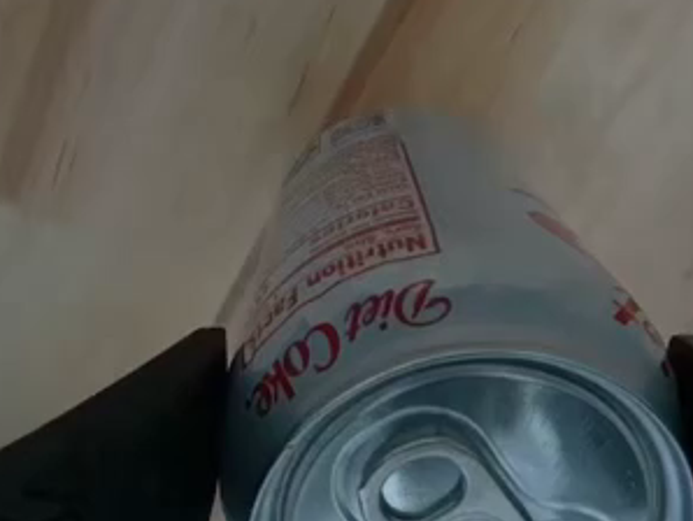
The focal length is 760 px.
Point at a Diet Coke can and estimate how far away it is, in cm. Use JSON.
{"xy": [452, 447], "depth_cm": 8.7}
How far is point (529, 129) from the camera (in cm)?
21.3
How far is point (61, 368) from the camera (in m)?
0.236
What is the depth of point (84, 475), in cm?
6.4
